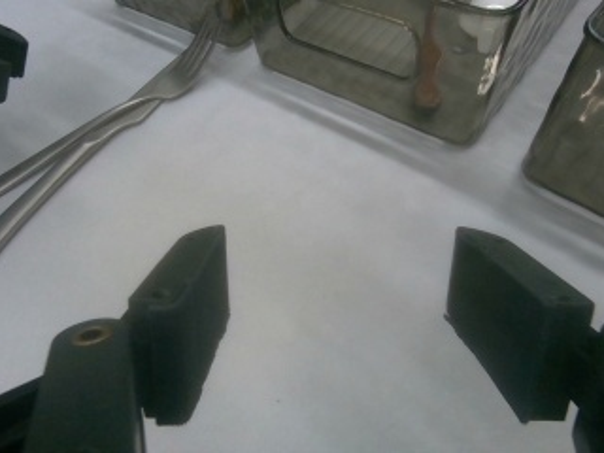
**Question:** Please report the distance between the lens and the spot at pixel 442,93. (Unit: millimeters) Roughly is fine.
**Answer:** 191

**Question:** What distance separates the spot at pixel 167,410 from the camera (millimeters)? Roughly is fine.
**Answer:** 72

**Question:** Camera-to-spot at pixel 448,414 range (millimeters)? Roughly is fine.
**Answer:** 154

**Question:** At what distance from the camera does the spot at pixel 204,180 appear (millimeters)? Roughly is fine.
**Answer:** 230

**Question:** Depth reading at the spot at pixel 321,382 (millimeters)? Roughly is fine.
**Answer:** 167

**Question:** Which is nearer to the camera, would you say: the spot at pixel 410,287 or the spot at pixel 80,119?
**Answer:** spot at pixel 410,287

